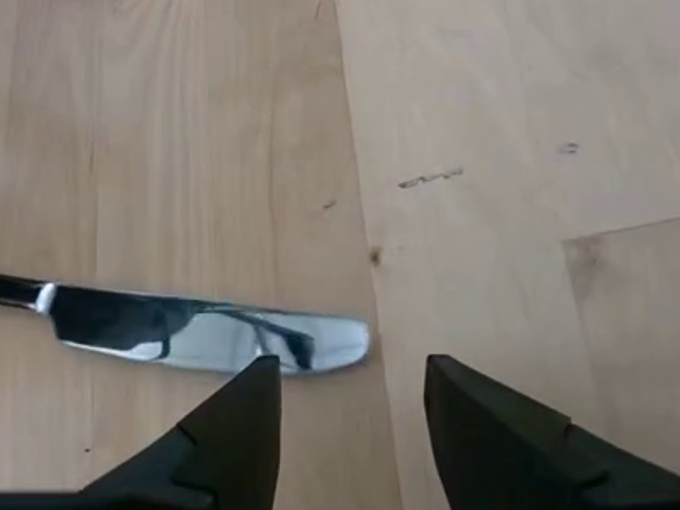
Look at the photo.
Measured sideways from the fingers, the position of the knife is forty-five millimetres to the left.
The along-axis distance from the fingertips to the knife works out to fifty-five millimetres.
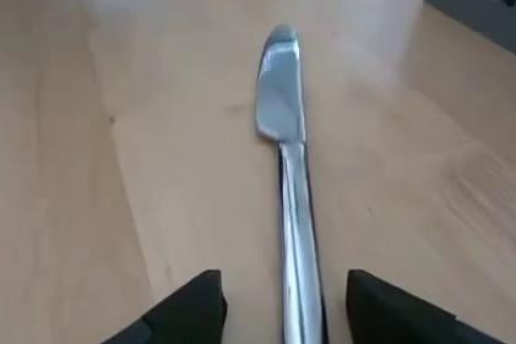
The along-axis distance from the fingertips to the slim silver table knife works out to sixty-seven millimetres.
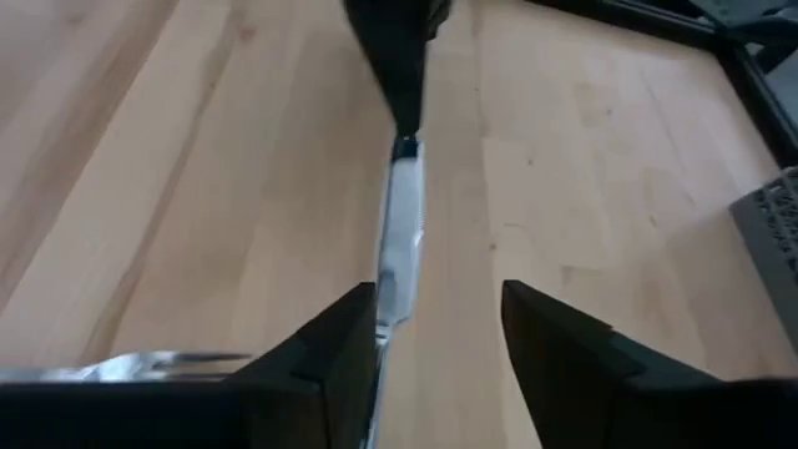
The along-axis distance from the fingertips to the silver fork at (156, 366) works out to forty-five millimetres.
